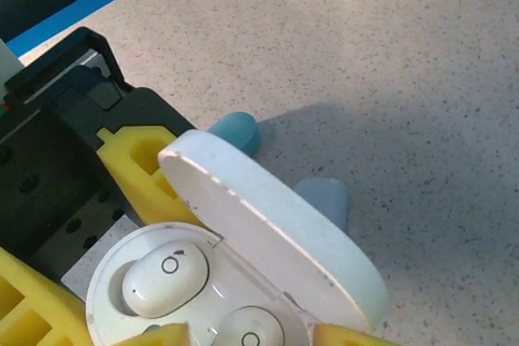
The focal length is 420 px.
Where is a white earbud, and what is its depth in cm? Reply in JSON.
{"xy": [166, 278], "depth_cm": 10.0}
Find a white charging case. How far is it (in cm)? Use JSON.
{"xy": [278, 257], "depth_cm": 8.8}
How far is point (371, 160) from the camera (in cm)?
35.4
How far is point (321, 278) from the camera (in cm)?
8.0
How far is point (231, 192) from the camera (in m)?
0.08
